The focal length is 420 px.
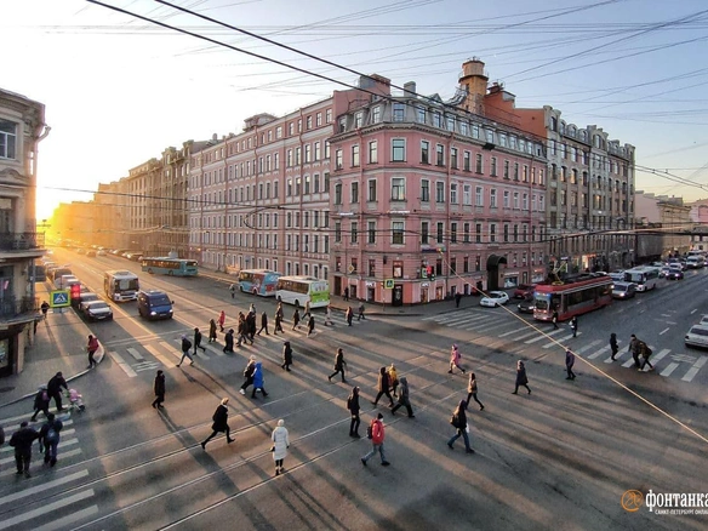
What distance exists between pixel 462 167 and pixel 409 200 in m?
8.59

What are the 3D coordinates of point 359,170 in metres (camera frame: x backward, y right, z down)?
(-38.41, 0.49, -8.82)

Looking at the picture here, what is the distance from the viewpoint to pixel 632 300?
41.5 m

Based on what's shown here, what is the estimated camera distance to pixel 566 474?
10.7 m

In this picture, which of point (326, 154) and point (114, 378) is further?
point (326, 154)

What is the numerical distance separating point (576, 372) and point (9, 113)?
28.3 metres

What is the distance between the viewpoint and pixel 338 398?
15926 mm

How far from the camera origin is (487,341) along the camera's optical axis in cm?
2505

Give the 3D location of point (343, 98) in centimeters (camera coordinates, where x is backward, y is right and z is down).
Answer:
(-4230, -107, -1700)

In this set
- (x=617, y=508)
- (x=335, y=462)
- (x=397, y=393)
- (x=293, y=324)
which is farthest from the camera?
(x=293, y=324)

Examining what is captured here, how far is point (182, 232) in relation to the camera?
249ft

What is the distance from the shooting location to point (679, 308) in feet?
118

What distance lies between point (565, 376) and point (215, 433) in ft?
49.5

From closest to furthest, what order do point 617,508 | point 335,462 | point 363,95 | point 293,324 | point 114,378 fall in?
point 617,508 → point 335,462 → point 114,378 → point 293,324 → point 363,95

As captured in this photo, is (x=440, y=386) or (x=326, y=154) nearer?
(x=440, y=386)

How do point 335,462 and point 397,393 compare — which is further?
point 397,393

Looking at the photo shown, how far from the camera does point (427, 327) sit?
28.8m

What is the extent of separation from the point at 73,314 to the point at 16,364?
16164mm

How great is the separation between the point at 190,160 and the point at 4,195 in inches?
2252

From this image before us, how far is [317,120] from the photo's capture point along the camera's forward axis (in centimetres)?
4545

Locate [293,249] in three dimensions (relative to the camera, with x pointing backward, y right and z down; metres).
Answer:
(-48.57, -7.05, -1.94)

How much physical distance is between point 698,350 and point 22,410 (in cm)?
3243

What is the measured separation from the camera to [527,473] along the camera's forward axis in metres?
10.7
